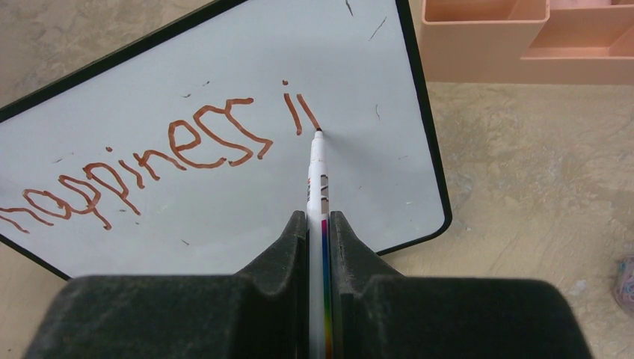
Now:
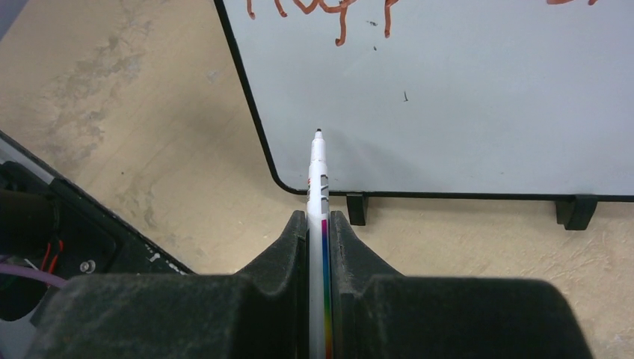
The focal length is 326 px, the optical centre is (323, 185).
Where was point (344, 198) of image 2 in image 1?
hidden
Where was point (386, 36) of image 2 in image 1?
[138, 214]
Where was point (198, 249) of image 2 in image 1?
out of view
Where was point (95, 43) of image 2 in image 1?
out of view
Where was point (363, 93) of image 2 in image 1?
[153, 250]
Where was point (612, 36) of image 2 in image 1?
[291, 171]
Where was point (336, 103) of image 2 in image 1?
[138, 261]
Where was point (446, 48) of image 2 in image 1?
[187, 208]
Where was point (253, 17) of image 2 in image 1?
[27, 232]
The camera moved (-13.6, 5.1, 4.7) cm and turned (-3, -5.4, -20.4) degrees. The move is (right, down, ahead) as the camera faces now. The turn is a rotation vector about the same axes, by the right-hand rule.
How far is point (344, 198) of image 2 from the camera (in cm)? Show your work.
Match in image 1: hidden, so can't triangulate
Estimated depth ≈ 28.5 cm
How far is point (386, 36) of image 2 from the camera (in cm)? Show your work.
Match in image 1: (138, 214)
Lens distortion: small
Without the rotation = (138, 214) rotated by (3, 5.4, 20.4) degrees = (180, 138)
Shift in x = 180 − 386 = -206 px
Pixels from centre = 180 − 323 = -143 px
Depth = (focal length × move right − pixels from centre × move ahead) ÷ shift = (326 × (-13.6) − (-143) × 4.7) ÷ (-206) = (-4433.6 − (-672.1)) ÷ (-206) = -3761.5 ÷ (-206) = 18.3 cm
